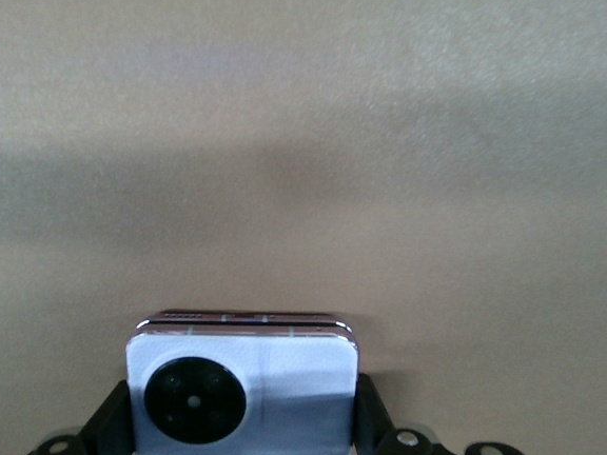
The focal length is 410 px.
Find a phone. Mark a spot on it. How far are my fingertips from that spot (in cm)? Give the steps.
Where the fingertips would meet: pixel (245, 389), depth ~ 16.4 cm
Phone: pixel (242, 396), depth ~ 12.2 cm
Forward = object depth - fingertip depth = 12.2 - 16.4 = -4.2 cm
Right of the fingertips ~ 0.2 cm
Down from the fingertips ~ -1.3 cm
Straight-line distance = sqrt(forward**2 + right**2 + down**2) = sqrt((-4.2)**2 + 0.2**2 + (-1.3)**2) = 4.4 cm
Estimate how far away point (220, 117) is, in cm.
12.0
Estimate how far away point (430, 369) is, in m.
0.14
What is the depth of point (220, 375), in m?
0.12
